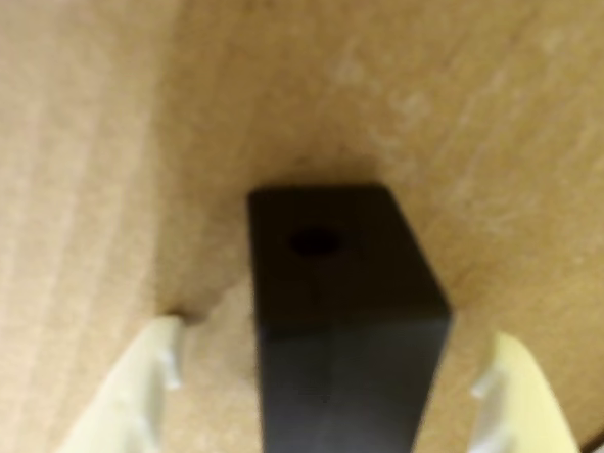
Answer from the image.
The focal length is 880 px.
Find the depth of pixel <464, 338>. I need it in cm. 10.4 cm.
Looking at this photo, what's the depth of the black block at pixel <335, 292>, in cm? 5.6 cm.
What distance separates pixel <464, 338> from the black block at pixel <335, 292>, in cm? 5.2 cm.
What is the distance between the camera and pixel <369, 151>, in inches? 2.8 in.
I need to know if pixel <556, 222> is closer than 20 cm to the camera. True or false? True.
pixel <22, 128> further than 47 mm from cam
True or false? True.
